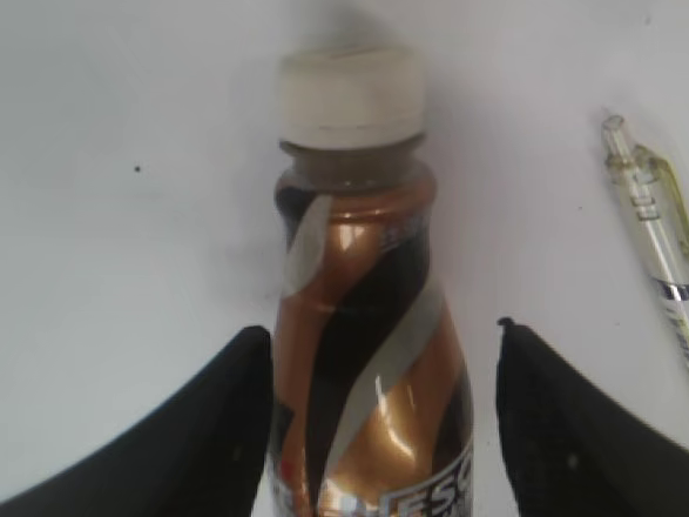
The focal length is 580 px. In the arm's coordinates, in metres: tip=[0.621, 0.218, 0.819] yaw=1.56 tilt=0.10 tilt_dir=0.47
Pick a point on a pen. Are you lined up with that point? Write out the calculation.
Pen: at (642, 176)
Spot straight below the gripper: (386, 349)
Gap right in the picture: about 0.071 m
Gap up in the picture: about 0.023 m
Picture right, in the arm's axes = (cos(yaw), sin(yaw)) = (cos(1.56), sin(1.56)) = (0.011, 1.000)
Picture up, in the arm's axes = (-sin(yaw), cos(yaw)) = (-1.000, 0.011)
Move = gap right * picture right + gap up * picture up = 0.071 * (0.011, 1.000) + 0.023 * (-1.000, 0.011) = (-0.022, 0.071) m
New position = tip + move = (0.621, 0.218) + (-0.022, 0.071) = (0.599, 0.289) m
Length of the move = sqrt((-0.022)^2 + 0.071^2) = 0.074 m
Lined up (within 0.02 m)? 0.074 >= 0.02, so no
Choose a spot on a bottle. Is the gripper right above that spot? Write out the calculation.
Bottle: at (371, 425)
Spot straight below the gripper: (386, 349)
Gap right in the picture: about -0.003 m
Gap up in the picture: about -0.018 m
Picture right, in the arm's axes = (cos(yaw), sin(yaw)) = (cos(1.56), sin(1.56)) = (0.011, 1.000)
Picture up, in the arm's axes = (-sin(yaw), cos(yaw)) = (-1.000, 0.011)
Move = gap right * picture right + gap up * picture up = -0.003 * (0.011, 1.000) + (-0.018) * (-1.000, 0.011) = (0.018, -0.003) m
New position = tip + move = (0.621, 0.218) + (0.018, -0.003) = (0.639, 0.215) m
Length of the move = sqrt(0.018^2 + (-0.003)^2) = 0.018 m
Lined up (within 0.02 m)? 0.018 < 0.02, so yes
